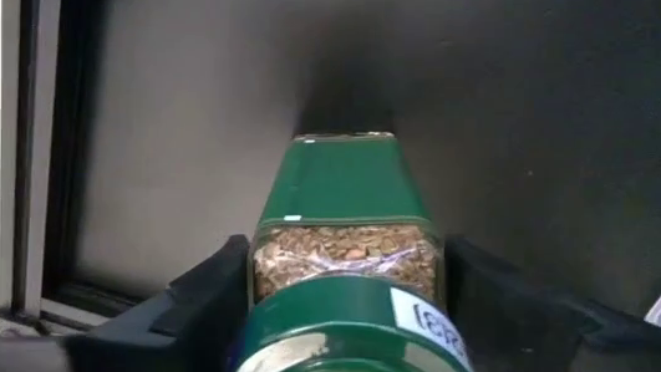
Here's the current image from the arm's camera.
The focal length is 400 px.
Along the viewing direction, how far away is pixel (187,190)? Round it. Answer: Its depth is about 16 centimeters.
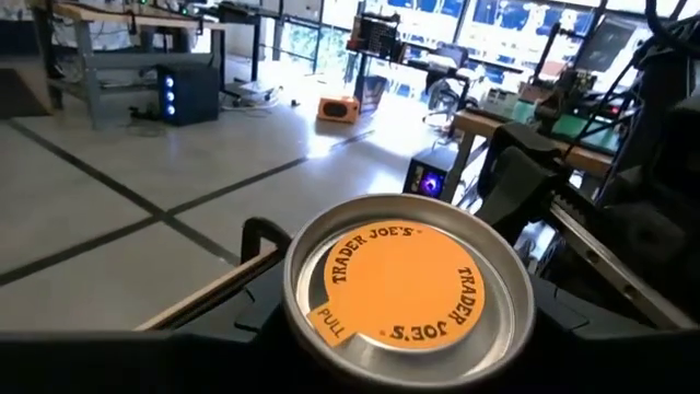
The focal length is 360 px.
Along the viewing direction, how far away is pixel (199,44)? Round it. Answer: Its depth is about 332 centimeters.
